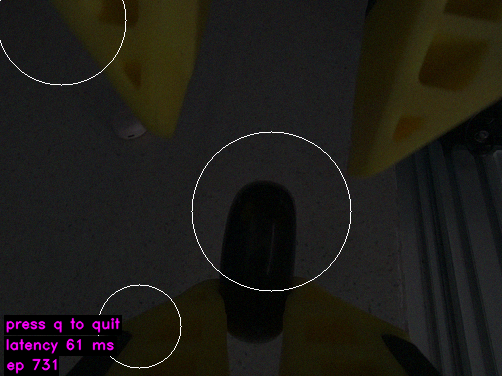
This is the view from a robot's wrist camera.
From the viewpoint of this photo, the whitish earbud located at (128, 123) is 36.8 centimetres away.
